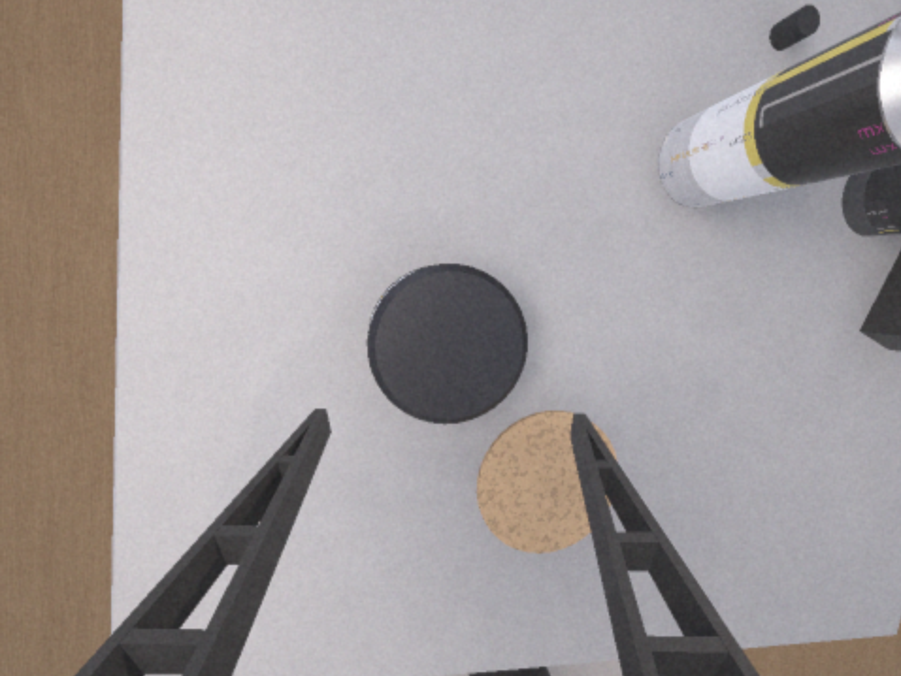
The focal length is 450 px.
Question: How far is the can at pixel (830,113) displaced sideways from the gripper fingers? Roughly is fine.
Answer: Right 0.14m.

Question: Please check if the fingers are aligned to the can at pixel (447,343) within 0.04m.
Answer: Yep.

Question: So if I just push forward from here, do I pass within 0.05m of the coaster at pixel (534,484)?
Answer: Nope.

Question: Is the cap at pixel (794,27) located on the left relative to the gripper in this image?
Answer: Nope.

